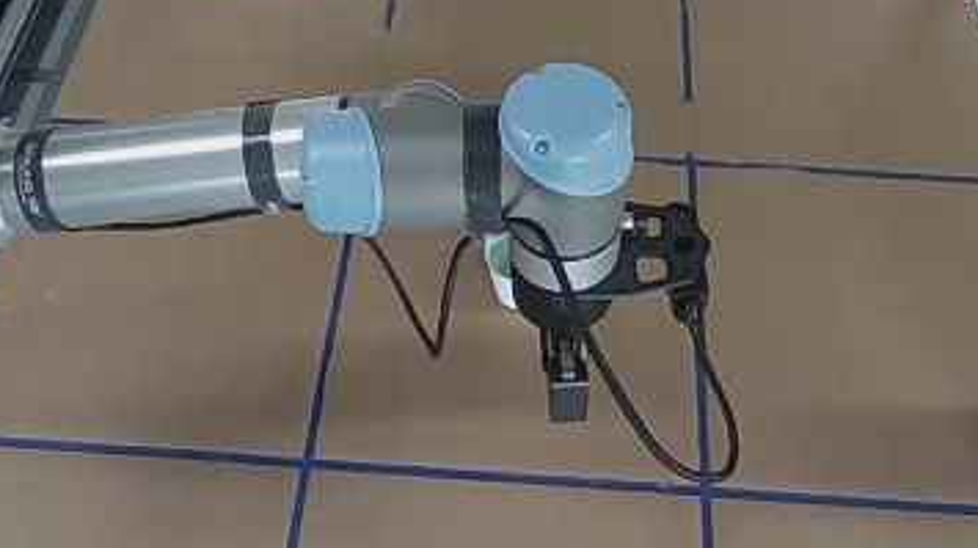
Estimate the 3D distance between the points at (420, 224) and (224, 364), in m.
0.573
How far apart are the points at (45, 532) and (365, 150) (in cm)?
64.6
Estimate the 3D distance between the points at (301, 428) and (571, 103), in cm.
60.6
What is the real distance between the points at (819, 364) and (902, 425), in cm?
9.9
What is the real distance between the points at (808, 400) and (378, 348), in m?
0.456
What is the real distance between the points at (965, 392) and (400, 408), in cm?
59.1
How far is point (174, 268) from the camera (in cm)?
114.9
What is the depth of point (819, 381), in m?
1.074
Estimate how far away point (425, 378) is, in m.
1.075
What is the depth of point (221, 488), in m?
1.008
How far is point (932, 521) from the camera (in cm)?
98.8
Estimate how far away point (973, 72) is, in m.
1.319
